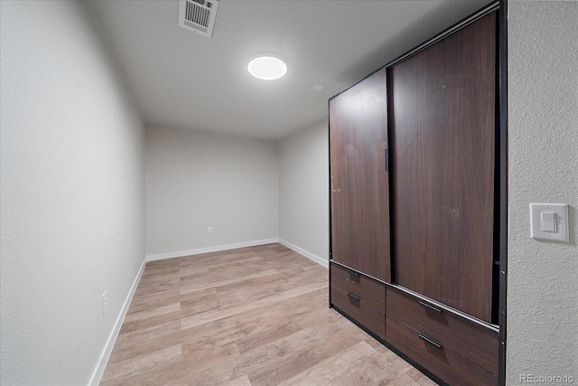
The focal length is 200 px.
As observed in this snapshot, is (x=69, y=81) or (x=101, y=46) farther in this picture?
(x=101, y=46)

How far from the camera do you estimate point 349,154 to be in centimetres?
179

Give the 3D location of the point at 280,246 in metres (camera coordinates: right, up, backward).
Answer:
(-0.18, -1.14, -4.24)

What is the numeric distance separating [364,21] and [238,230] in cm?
378

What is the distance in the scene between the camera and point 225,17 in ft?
4.18

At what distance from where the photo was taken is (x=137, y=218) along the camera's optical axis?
2625 millimetres

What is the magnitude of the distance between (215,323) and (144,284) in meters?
1.39

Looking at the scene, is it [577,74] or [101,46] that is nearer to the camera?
[577,74]

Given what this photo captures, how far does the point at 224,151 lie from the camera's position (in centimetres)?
397

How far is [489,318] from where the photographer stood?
1.02m

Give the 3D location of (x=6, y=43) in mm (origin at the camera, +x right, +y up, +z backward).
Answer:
(-894, 472, -630)

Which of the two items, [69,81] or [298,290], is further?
[298,290]

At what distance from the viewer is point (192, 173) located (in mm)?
3709

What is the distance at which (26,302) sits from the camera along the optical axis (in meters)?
0.68

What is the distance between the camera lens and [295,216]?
12.8 ft

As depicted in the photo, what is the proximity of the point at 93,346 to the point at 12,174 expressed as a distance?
1158 millimetres

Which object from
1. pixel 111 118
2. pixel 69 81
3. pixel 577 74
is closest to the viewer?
pixel 577 74

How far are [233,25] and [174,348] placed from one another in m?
2.37

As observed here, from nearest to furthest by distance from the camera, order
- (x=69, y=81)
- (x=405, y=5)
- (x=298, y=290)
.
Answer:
1. (x=69, y=81)
2. (x=405, y=5)
3. (x=298, y=290)

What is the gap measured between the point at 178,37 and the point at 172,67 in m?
0.42

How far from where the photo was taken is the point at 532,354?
757 millimetres

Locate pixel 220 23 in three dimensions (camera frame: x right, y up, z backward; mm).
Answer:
(-452, 1120, -1319)

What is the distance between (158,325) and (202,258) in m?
1.81
